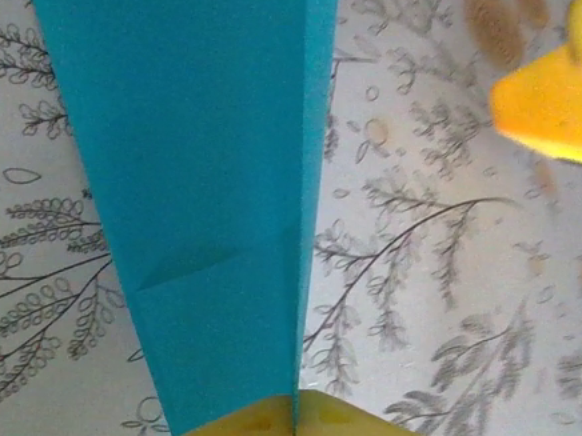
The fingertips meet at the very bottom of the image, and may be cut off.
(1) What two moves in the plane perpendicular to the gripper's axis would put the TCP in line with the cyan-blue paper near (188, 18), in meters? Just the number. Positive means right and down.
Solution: (-0.027, -0.063)
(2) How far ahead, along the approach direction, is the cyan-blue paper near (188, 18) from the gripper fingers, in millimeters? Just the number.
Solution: 72
